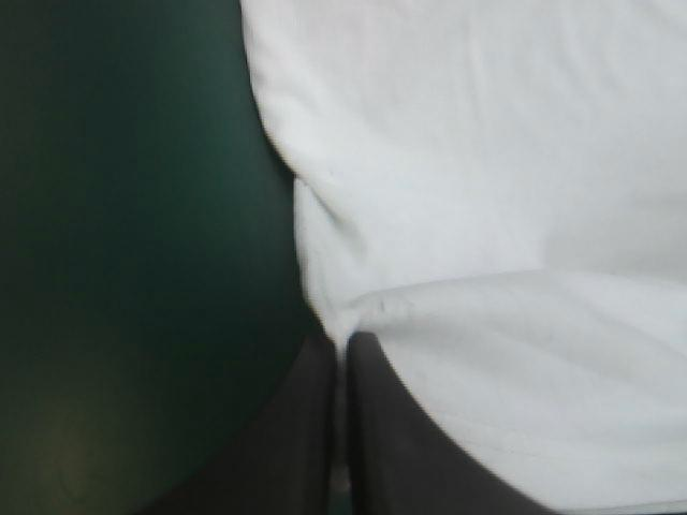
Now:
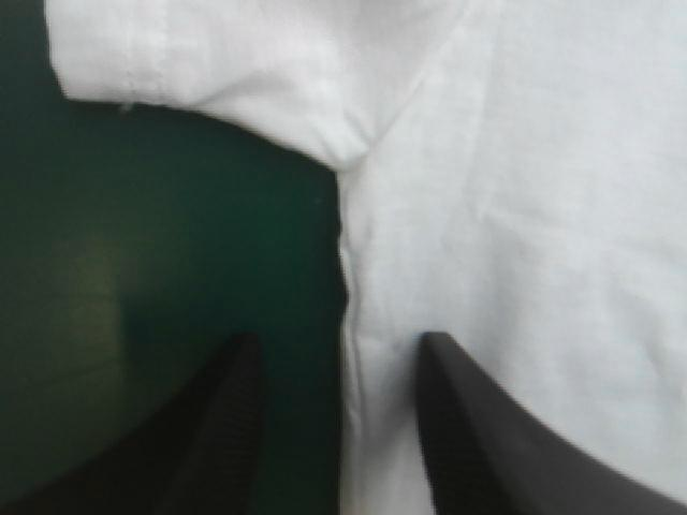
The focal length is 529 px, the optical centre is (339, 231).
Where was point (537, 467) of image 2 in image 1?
on the gripper
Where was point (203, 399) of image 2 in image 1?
on the gripper
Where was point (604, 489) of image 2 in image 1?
on the gripper
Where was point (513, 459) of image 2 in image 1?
on the gripper
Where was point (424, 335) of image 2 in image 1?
on the gripper
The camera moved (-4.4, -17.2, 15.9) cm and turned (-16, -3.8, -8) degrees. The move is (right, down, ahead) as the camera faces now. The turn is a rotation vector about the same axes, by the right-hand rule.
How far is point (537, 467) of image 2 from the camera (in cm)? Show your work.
In image 1: it moves with the camera, so can't triangulate
Depth by eye ~ 6.9 cm
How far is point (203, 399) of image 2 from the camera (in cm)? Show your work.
In image 1: it moves with the camera, so can't triangulate
Depth by eye ~ 8.7 cm
